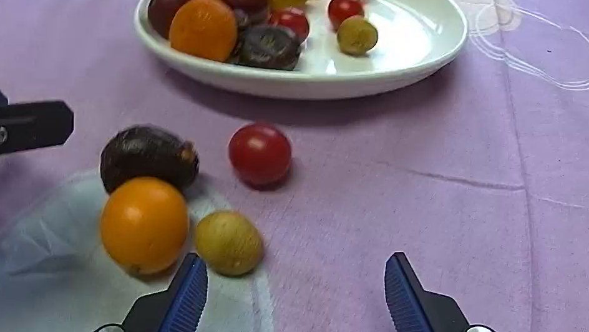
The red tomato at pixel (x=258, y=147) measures 1.1 inches across.
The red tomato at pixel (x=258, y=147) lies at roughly 6.8 inches from the camera.
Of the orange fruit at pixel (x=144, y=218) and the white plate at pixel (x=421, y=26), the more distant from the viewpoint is the white plate.
